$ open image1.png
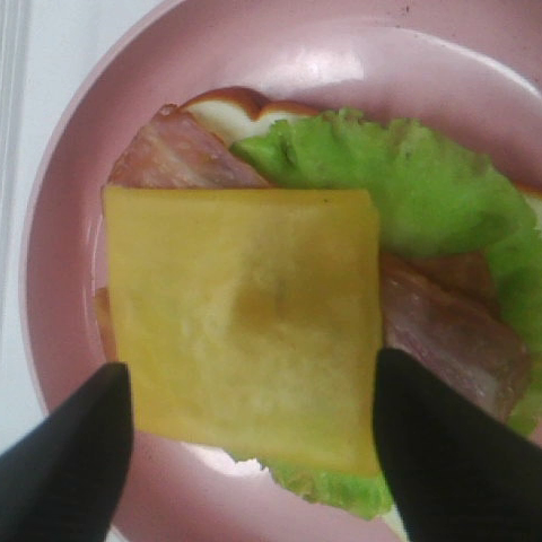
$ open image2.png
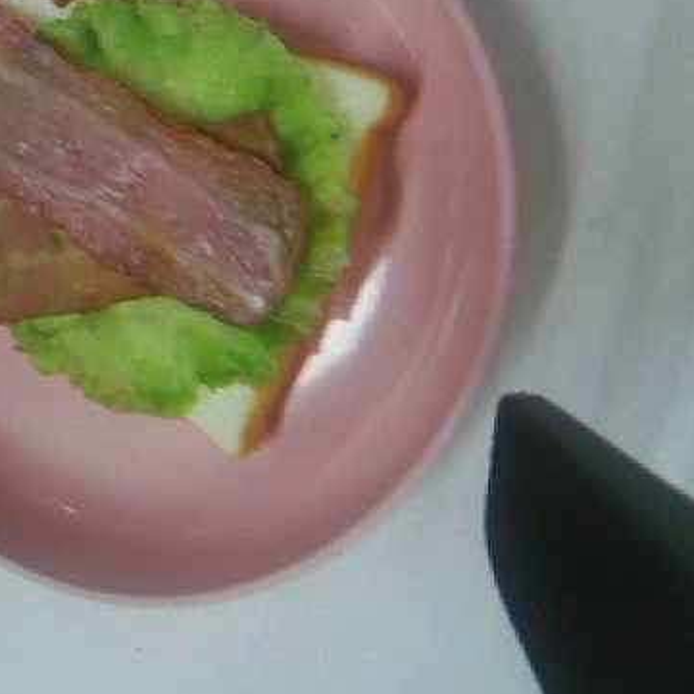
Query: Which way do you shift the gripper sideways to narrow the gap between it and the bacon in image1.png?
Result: left
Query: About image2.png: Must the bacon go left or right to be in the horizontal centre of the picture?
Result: right
